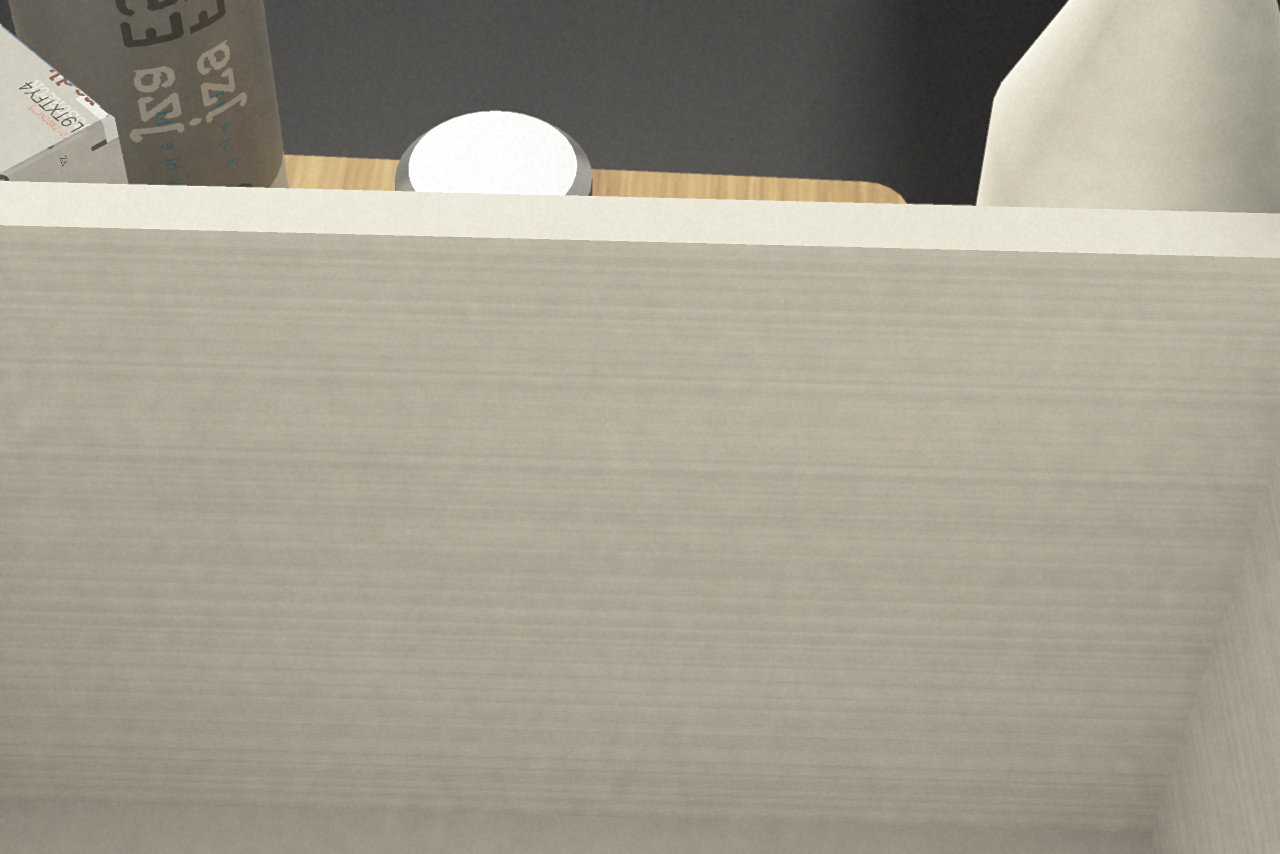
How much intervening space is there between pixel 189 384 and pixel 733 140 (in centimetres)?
154.8

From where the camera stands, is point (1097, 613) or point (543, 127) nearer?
point (1097, 613)

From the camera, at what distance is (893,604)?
1.791ft

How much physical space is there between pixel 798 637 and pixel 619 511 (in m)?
0.065

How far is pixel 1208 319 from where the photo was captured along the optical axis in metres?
0.471

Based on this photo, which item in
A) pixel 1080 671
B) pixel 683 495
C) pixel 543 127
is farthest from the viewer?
pixel 543 127

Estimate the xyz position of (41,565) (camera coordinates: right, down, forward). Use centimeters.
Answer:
(-14.4, 3.3, 54.3)

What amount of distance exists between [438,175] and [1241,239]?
22.7 cm

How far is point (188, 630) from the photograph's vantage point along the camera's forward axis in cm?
56.1

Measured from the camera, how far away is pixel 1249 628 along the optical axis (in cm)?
52.2

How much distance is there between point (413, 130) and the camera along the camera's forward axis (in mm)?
2015

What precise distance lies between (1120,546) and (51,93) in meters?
0.269

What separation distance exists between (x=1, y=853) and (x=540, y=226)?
264 mm

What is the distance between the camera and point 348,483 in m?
0.517

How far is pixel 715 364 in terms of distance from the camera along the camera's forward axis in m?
0.485

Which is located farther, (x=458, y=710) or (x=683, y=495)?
(x=458, y=710)

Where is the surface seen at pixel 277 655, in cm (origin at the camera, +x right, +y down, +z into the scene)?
(-9.1, 5.8, 56.8)

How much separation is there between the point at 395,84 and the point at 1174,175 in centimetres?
161.2

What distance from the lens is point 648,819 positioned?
620mm

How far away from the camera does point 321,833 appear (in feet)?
2.019

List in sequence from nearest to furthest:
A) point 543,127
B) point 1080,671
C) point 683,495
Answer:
point 683,495, point 1080,671, point 543,127

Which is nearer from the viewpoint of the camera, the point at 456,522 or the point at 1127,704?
the point at 456,522

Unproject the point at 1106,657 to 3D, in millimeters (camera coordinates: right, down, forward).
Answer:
(116, 57, 560)
